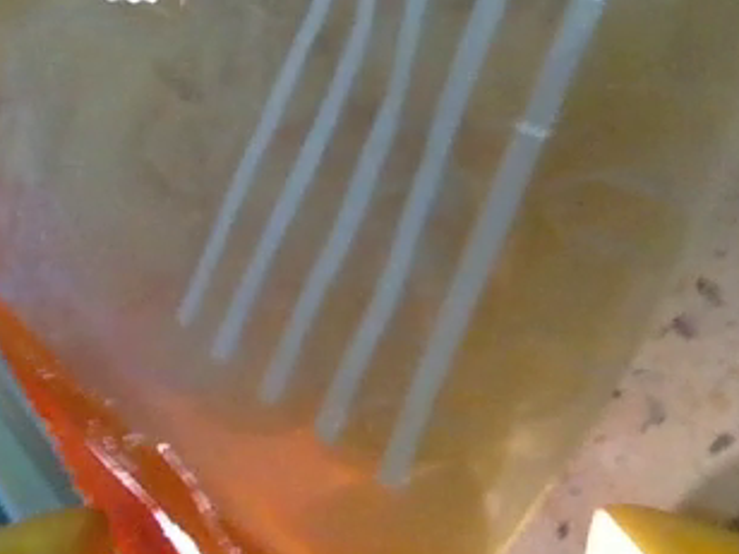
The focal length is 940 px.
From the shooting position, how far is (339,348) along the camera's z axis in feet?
0.36

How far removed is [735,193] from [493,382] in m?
0.03

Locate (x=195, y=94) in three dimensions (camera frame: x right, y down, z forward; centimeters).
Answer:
(-2.2, -2.3, 11.8)

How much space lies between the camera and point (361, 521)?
111mm

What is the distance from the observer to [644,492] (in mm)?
93

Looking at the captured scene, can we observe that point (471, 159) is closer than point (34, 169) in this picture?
Yes

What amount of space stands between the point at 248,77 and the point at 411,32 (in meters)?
0.03

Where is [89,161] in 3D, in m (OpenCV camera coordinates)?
(-0.041, -0.017, 0.134)

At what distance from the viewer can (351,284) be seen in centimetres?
10.7

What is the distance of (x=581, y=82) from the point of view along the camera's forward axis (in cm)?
8.7

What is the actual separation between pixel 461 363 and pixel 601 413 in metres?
0.01

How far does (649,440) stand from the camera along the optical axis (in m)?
0.09

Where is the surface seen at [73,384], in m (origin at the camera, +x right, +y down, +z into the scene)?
(-0.049, 0.018, 0.157)

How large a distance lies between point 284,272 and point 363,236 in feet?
0.05

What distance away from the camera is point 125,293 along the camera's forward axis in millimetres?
137

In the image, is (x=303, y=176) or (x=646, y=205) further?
(x=303, y=176)

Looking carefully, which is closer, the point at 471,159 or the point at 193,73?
the point at 471,159

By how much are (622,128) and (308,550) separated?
0.07m

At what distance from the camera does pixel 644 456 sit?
0.09 meters

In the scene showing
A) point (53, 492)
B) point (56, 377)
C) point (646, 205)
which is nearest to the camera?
point (646, 205)

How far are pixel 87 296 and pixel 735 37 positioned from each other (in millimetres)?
103

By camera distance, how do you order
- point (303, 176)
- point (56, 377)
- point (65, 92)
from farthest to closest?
point (56, 377) → point (65, 92) → point (303, 176)

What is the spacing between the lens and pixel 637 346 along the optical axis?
90 mm
